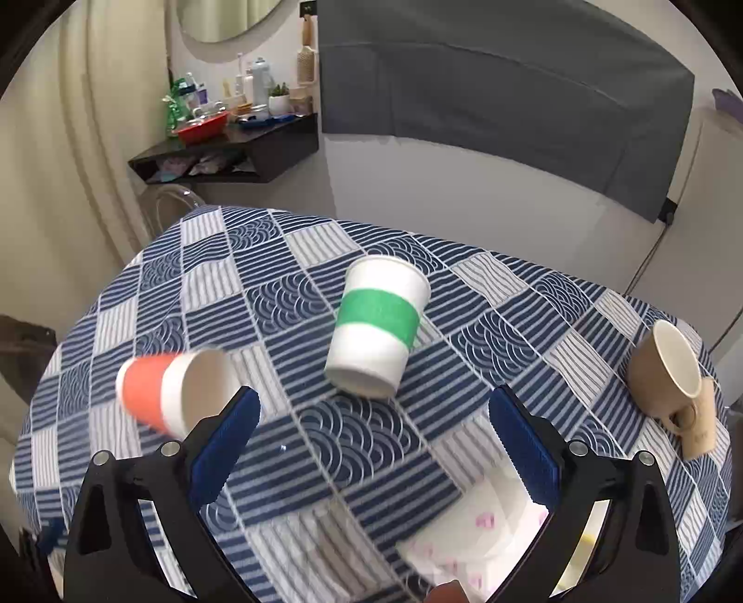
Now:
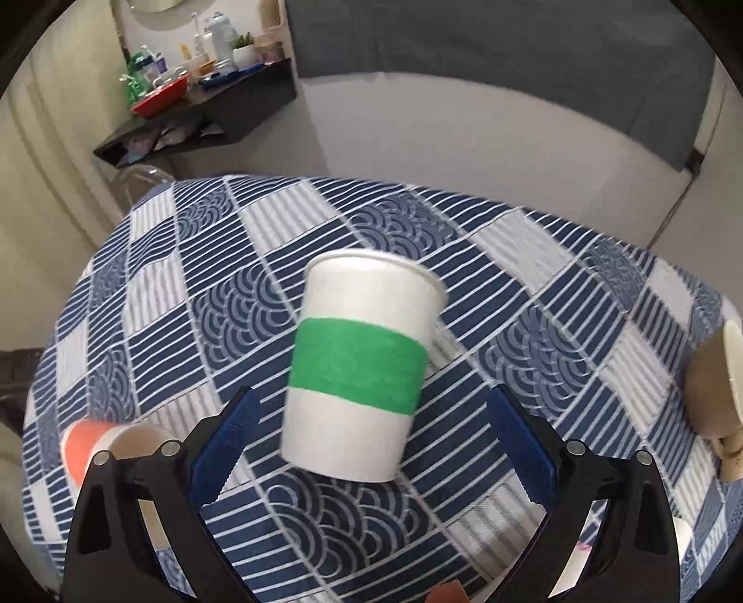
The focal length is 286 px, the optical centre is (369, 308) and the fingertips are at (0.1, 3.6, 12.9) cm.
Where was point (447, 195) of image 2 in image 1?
[437, 241]
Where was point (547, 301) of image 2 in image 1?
[503, 310]
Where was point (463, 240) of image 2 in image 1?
[445, 270]
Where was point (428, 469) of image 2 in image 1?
[417, 403]
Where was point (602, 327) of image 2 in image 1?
[548, 329]
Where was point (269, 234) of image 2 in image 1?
[308, 255]
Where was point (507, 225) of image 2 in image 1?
[478, 262]
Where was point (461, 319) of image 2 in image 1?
[439, 317]
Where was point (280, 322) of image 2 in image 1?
[318, 309]
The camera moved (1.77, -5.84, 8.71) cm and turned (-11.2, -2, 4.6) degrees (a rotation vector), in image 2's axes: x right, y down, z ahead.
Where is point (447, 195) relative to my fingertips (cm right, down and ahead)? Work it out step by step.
In image 1: (437, 241)
Lens distortion: too large to triangulate
Estimated depth ≈ 24.5 cm
Right of the camera ≈ 7.3 cm
Down from the camera ≈ -10.6 cm
Offset = (right, down, depth) - fingertips = (7.3, -10.6, 24.5) - (0.1, 3.6, 12.9) = (7.2, -14.2, 11.6) cm
Is that point where the fingertips would close? no
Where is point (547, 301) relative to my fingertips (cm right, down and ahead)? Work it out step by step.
In image 1: (503, 310)
Lens distortion: large, but it has little effect on this depth
Without the rotation = (503, 310) rotated by (11.2, 2, -4.6) degrees = (516, 241)
Disparity in y = 241 - 301 = -60 px
Pixels from centre = 241 - 308 = -67 px
Depth = (focal length * move down - pixels from centre * move ahead) / disparity = (286 * (-5.84) - (-67) * 8.71) / (-60) = (-1670.24 - (-583.57)) / (-60) = -1086.67 / (-60) = 18.1 cm
Right of the camera ≈ 13.1 cm
Down from the camera ≈ -0.5 cm
Offset = (right, down, depth) - fingertips = (13.1, -0.5, 18.1) - (0.1, 3.6, 12.9) = (13.0, -4.1, 5.2) cm
Is that point where the fingertips would close? no
